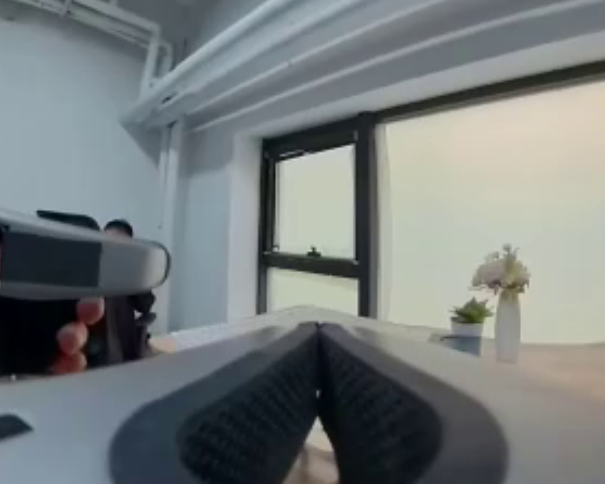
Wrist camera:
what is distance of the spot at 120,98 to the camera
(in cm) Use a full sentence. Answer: The range from the camera to the spot at 120,98 is 244.3 centimeters.
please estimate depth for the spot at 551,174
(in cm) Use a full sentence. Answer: The spot at 551,174 sits 117.7 centimeters from the camera.
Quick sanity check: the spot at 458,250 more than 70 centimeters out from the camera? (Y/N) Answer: Y
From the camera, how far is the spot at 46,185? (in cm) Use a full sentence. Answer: The z-distance from the camera to the spot at 46,185 is 211.3 centimeters.
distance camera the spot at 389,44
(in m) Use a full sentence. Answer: Along the camera's viewing axis, the spot at 389,44 is 1.325 meters out.
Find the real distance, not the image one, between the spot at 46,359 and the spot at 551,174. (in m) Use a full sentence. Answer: distance from the spot at 46,359 to the spot at 551,174 is roughly 1.618 meters
